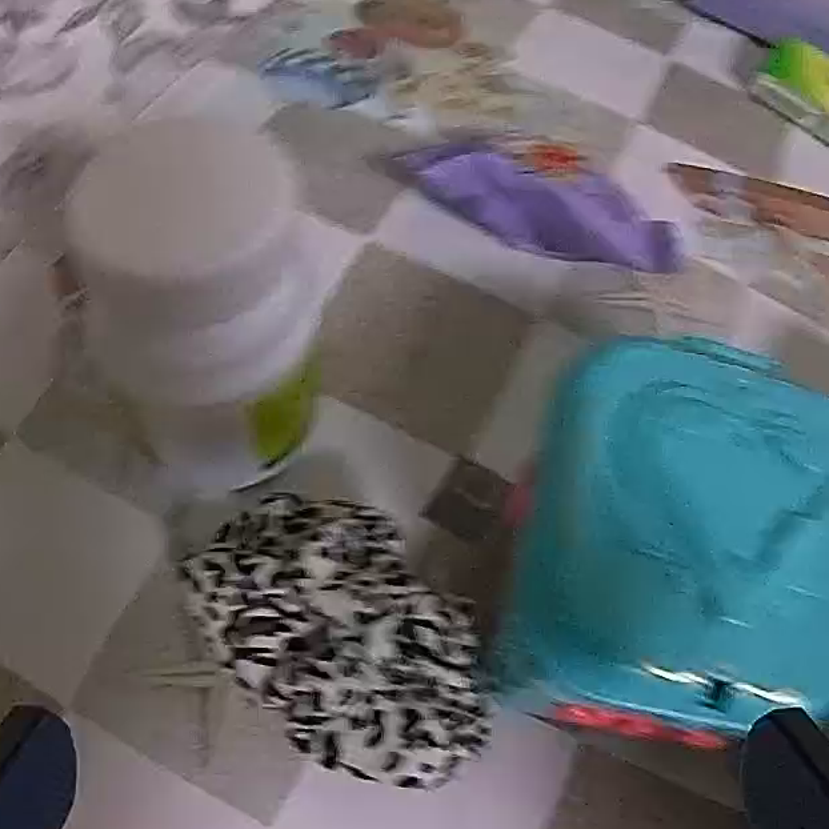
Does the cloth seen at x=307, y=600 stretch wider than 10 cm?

no

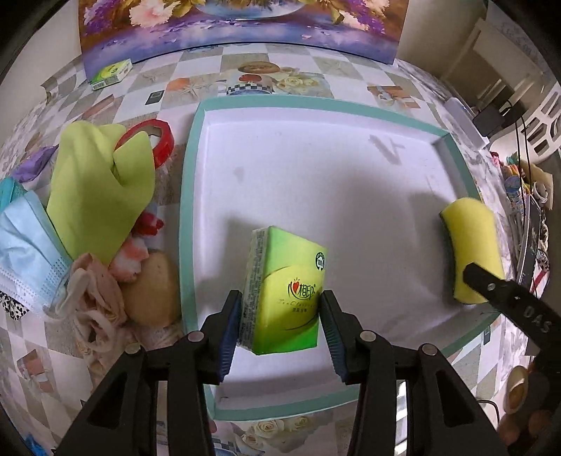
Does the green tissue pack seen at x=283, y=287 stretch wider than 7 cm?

no

